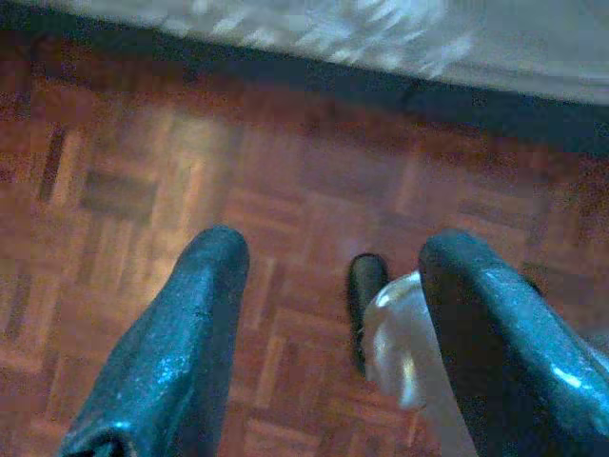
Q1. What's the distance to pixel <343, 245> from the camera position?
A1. roughly 65.9 cm

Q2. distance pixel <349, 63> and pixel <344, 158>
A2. roughly 23.4 cm

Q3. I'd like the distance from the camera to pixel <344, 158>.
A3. roughly 65.6 cm

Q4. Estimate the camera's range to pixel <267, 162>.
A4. roughly 65.5 cm

